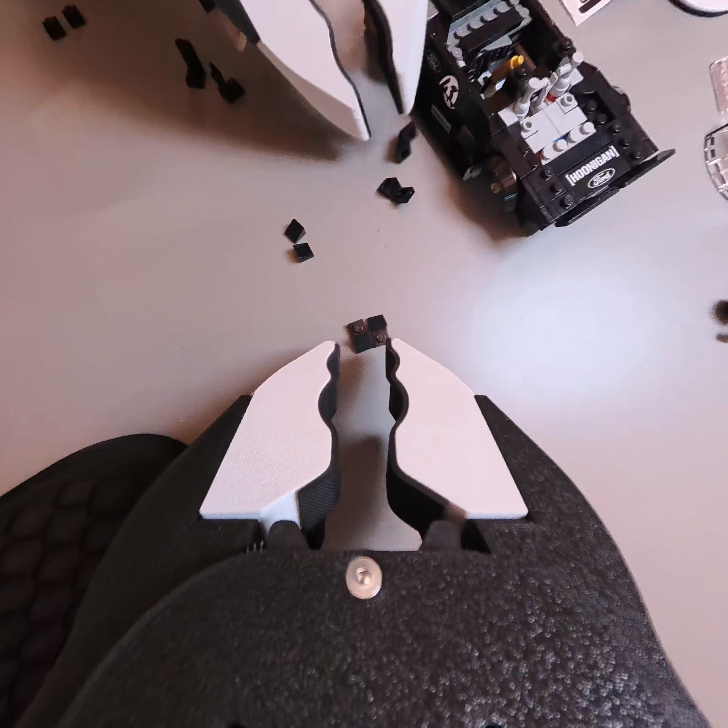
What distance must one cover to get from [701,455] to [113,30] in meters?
0.393

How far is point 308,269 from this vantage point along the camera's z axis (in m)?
0.163

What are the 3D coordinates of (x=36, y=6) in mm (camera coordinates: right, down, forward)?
(-180, -197, 168)

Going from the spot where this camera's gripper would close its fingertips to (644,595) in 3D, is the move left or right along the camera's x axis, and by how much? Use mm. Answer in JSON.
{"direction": "right", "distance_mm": 143}

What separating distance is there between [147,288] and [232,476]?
0.454 feet

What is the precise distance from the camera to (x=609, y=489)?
0.159 meters

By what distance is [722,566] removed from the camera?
0.517ft

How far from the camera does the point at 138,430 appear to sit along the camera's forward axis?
0.154m

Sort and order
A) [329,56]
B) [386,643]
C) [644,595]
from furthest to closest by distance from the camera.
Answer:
[644,595] > [329,56] > [386,643]

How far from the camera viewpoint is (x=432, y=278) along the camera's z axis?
6.47 inches

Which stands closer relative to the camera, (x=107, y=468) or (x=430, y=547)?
(x=430, y=547)

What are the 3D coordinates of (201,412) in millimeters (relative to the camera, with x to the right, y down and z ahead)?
(-83, 25, 156)

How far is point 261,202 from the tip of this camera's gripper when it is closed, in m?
0.098

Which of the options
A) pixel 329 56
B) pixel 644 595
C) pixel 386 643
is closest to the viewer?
pixel 386 643

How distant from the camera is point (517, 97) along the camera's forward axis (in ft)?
0.461

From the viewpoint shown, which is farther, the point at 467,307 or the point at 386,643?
the point at 467,307

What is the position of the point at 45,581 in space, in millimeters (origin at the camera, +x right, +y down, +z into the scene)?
(-135, 92, 129)

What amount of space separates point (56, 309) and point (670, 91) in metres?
0.359

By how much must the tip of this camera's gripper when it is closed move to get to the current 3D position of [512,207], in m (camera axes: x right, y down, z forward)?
(0.074, -0.070, 0.008)

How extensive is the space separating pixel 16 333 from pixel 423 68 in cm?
24.7

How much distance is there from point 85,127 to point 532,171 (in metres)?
0.232

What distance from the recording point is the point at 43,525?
0.430 feet

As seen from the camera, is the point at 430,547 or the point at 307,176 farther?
the point at 307,176

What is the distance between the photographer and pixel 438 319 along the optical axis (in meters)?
0.163

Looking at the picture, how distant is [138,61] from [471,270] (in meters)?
0.215

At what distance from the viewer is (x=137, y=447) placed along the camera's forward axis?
0.141 m

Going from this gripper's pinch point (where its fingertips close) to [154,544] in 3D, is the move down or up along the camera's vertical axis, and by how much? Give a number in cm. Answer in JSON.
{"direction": "down", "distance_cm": 4.2}
